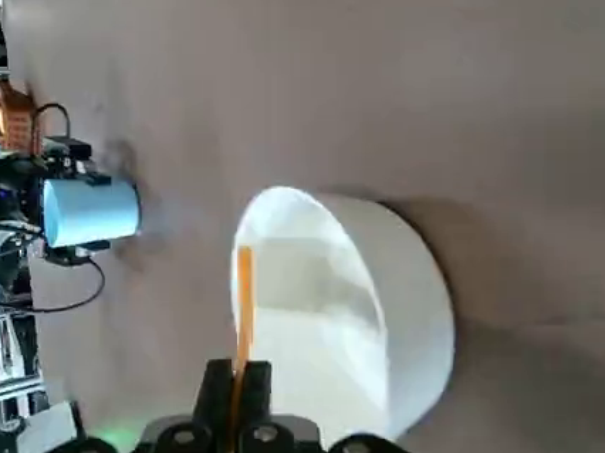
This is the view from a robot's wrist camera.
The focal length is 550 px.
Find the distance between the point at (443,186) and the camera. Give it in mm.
It's about 215 millimeters away.

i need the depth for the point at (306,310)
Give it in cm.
That's 28.0 centimeters.

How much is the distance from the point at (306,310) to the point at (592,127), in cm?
Looks like 16.0 centimeters.

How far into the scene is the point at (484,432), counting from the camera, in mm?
The point at (484,432) sits about 216 millimeters away.

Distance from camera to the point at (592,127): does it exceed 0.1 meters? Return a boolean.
True

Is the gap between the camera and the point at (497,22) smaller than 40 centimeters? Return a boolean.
True

